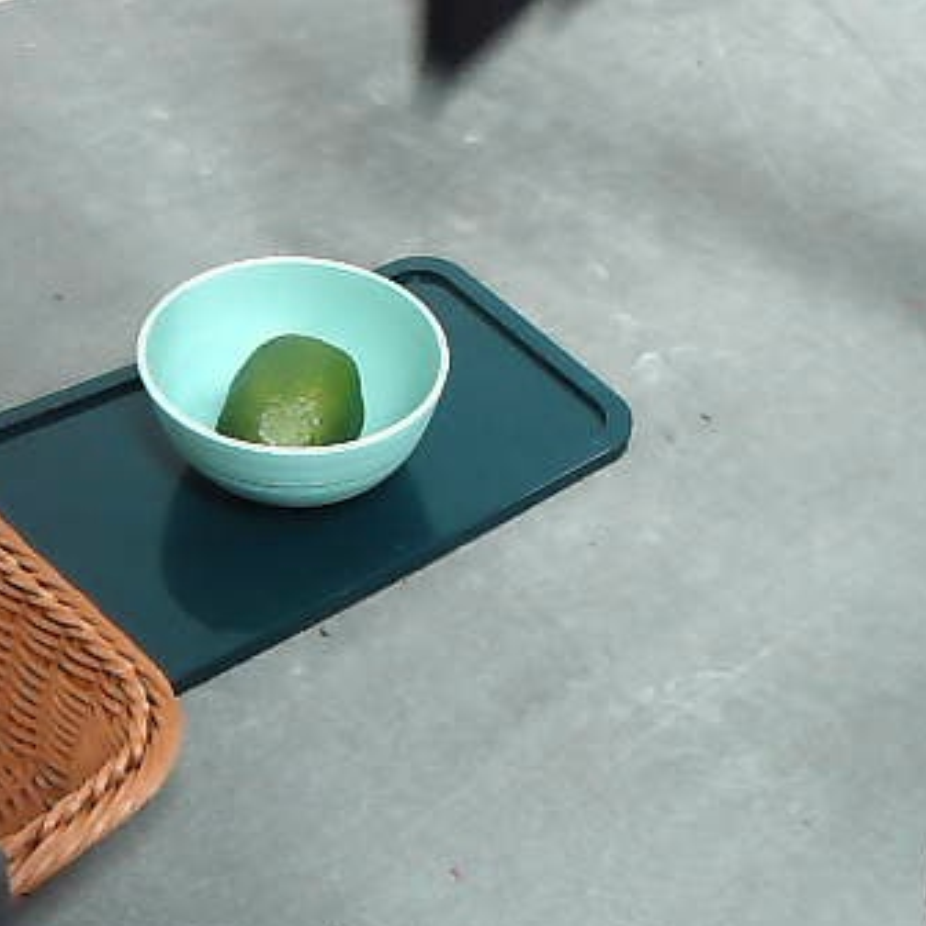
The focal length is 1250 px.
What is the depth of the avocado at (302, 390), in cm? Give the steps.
Actual size ~ 5.3 cm
Opposite edges: (229, 386), (361, 394)
Apparent size = sqrt((361 - 229)**2 + (394 - 386)**2) = 132 px
Depth = focal length * actual size / apparent size = 1250 * 5.3 / 132 = 50.2 cm
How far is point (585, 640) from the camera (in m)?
0.48
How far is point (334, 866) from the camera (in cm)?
41.3
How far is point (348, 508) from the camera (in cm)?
52.1
